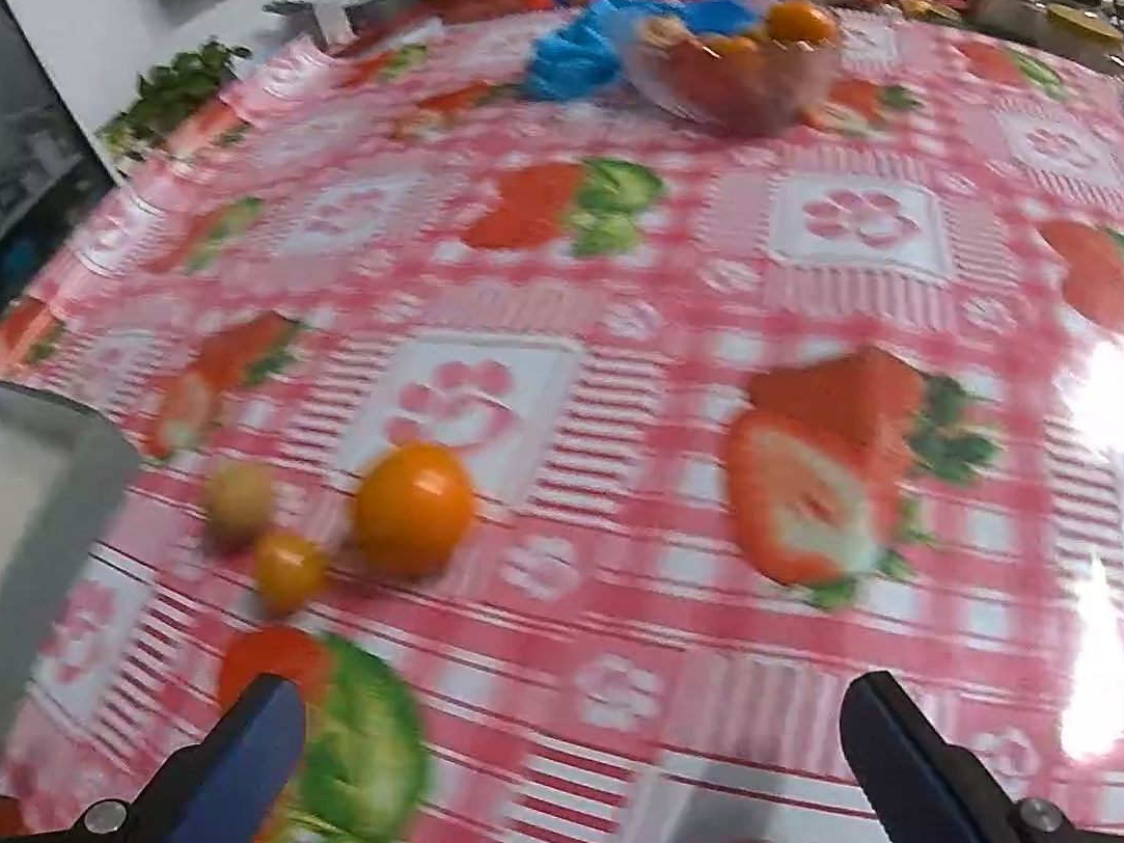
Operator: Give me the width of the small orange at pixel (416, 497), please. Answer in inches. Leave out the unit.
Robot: 1.2
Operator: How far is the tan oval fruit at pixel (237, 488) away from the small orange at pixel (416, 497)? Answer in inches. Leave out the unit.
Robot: 2.9
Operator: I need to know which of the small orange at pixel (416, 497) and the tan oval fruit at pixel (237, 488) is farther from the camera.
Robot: tan oval fruit
